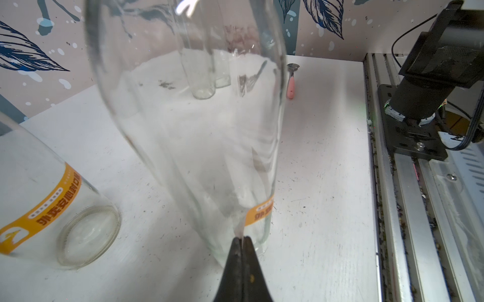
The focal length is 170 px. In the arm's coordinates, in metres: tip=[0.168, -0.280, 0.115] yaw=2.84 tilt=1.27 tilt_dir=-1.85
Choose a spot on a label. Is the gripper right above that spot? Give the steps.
Label: pixel (39, 217)
Spot straight below the gripper: (248, 284)
Error right in the picture: about -0.160 m
Error up in the picture: about 0.026 m
Picture right, in the arm's axes = (cos(yaw), sin(yaw)) = (cos(2.84), sin(2.84)) = (-0.955, 0.297)
Picture up, in the arm's axes = (-sin(yaw), cos(yaw)) = (-0.297, -0.955)
Move = error right * picture right + error up * picture up = -0.160 * (-0.955, 0.297) + 0.026 * (-0.297, -0.955) = (0.145, -0.072) m
New position = tip + move = (0.168, -0.280) + (0.145, -0.072) = (0.313, -0.352) m
Length of the move = sqrt(0.145^2 + (-0.072)^2) = 0.162 m
Lined up (within 0.02 m)? 0.162 >= 0.02, so no
